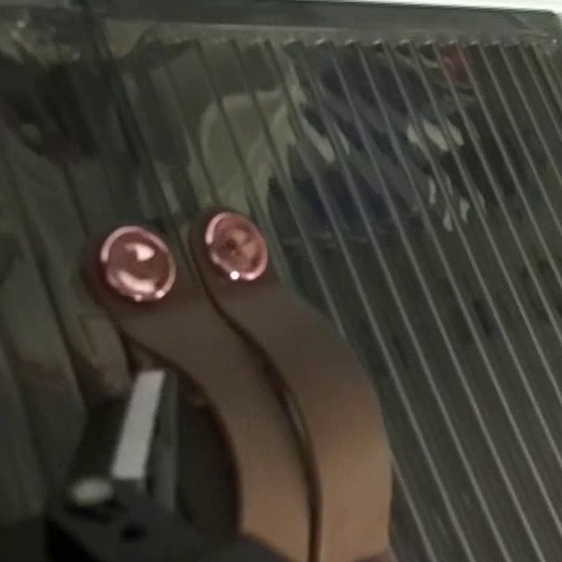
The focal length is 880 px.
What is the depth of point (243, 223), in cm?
18.4
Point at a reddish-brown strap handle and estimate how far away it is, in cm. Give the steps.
Position in the image: (311, 358)
Endpoints: (241, 215), (375, 561)
Size in pixels = sqrt((375 - 241)**2 + (561 - 215)**2) = 371 px
True size ~ 7.4 cm
Distance from the camera = focal length * true size / size in pixels = 880 * 7.4 / 371 = 17.6 cm
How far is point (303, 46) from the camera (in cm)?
23.4
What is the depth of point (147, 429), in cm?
13.4
